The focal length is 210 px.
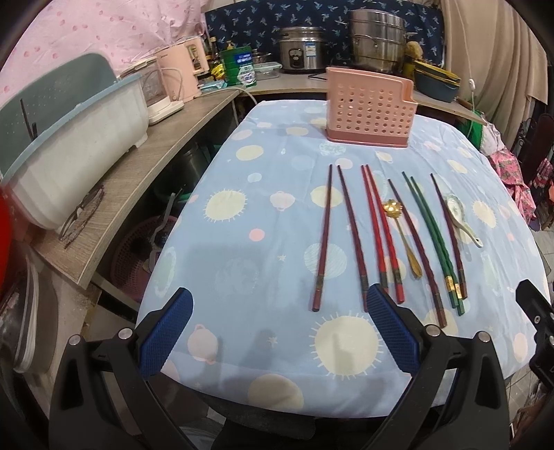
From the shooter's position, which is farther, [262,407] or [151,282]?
[151,282]

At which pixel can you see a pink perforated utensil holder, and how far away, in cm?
(369, 107), 32.5 cm

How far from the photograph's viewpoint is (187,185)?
2.117 ft

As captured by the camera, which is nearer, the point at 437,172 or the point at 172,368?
the point at 172,368

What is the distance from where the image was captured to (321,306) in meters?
0.199

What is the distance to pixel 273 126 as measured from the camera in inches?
17.72

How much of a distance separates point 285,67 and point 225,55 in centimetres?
34.7

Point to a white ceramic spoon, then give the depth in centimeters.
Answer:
(455, 209), 25.4 centimeters

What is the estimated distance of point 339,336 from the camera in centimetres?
17.7

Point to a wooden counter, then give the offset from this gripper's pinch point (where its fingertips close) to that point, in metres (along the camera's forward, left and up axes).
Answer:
(145, 173), offset (0.186, 0.234, 0.126)

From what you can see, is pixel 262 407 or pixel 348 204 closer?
pixel 262 407

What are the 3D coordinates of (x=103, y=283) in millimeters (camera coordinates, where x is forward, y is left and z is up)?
(256, 290, -98)

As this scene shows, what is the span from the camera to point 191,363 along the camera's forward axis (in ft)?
0.555

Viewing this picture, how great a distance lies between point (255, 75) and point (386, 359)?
1.026 m

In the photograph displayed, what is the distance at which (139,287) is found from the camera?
1.680 ft

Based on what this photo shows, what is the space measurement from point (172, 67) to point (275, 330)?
2.625ft

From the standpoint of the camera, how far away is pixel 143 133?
41.1 cm

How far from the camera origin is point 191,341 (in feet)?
0.603

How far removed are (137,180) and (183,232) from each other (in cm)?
14.3

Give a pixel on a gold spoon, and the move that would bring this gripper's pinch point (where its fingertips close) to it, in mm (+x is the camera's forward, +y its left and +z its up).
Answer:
[403, 235], offset (110, -163, 21)

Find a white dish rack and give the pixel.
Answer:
(69, 145)

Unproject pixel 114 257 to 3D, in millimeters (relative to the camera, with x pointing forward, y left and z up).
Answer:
(500, 495, -99)
